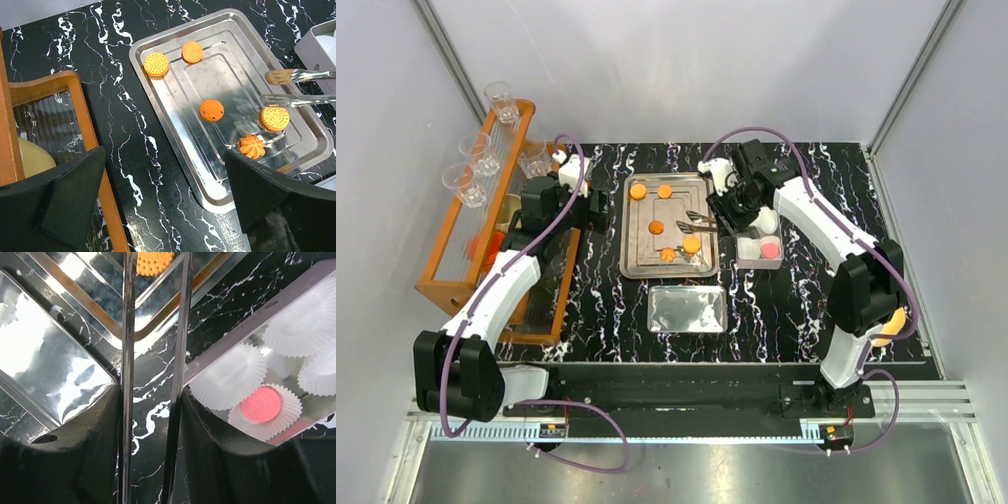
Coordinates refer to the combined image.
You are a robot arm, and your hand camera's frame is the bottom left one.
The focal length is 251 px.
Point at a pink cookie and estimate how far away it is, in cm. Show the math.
Position in the image: (261, 403)
Edge pixels: (247, 418), (278, 392)
Span in the image = √((278 − 247)² + (418 − 392)²) = 40 px
Real span ≈ 4.5 cm
Distance from the camera = focal length × real span ÷ span in the image = 251 × 4.5 ÷ 40 = 28.2 cm
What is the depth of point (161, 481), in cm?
35.1
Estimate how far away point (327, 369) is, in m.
0.24
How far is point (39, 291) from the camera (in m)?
0.28
